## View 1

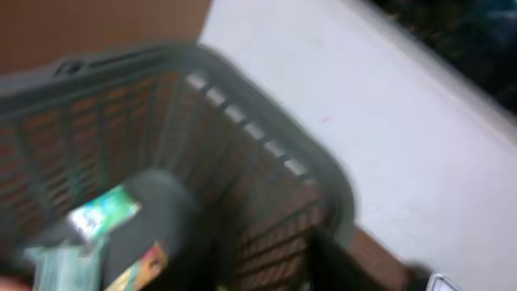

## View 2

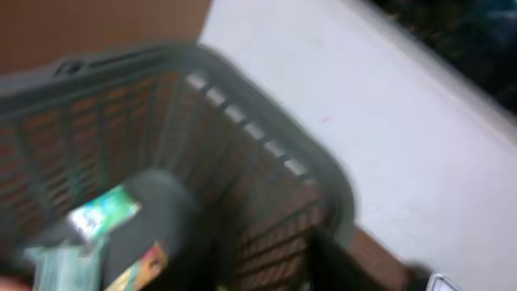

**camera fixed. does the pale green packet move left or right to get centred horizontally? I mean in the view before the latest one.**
right

